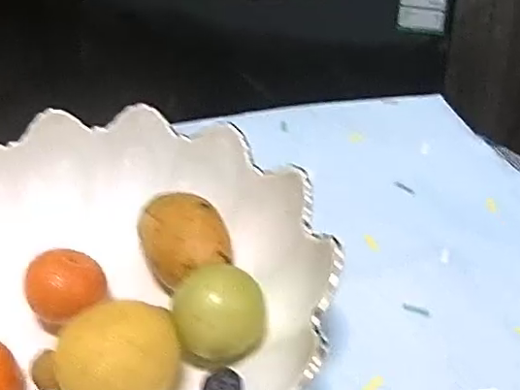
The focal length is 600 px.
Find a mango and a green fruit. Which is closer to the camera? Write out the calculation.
Mango: pixel (184, 241), depth ≈ 32.0 cm
Green fruit: pixel (218, 311), depth ≈ 28.1 cm
Comparison: 28.1 < 32.0
Closer: green fruit
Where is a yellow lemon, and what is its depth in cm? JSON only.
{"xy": [118, 362], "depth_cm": 24.8}
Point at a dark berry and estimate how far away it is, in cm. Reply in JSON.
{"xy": [221, 388], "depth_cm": 27.5}
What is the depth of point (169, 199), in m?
0.344
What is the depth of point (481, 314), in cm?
33.0
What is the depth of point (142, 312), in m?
0.265
